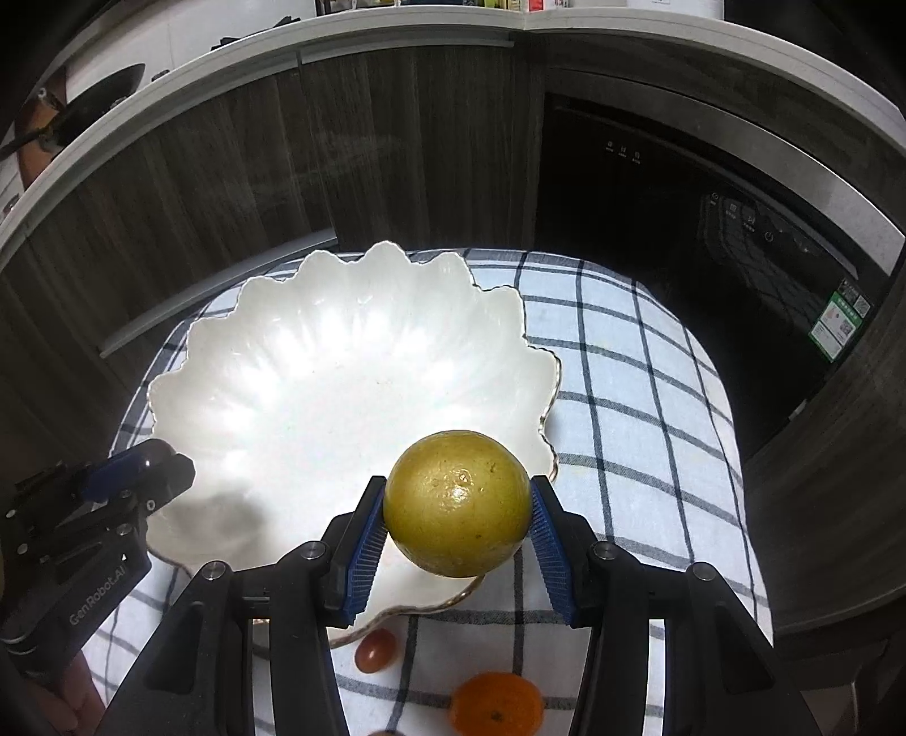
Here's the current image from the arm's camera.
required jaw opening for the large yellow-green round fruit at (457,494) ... 42 mm.
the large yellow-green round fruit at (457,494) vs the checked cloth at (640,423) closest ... The large yellow-green round fruit.
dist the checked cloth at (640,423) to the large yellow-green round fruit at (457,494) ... 195 mm.
